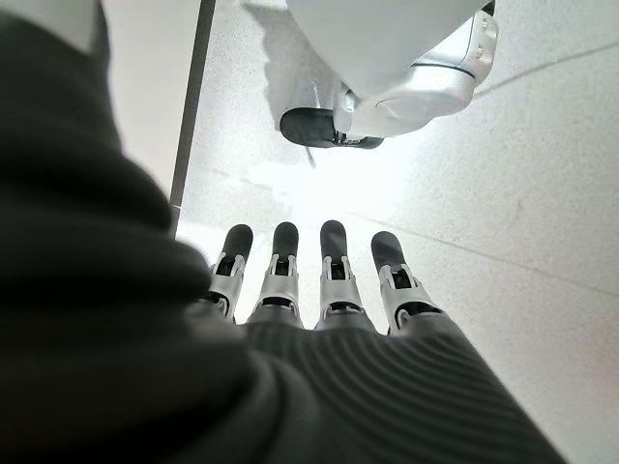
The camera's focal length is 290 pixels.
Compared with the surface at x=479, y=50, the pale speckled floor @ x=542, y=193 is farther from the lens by 28.9 cm.
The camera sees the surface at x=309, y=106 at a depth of 51.9 cm.
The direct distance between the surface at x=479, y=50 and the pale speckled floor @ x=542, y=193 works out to 42.9 cm.
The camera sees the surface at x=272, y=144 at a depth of 54.5 cm.
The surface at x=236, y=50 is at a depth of 50.8 cm.
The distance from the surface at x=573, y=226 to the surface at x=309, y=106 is 52.2 cm.
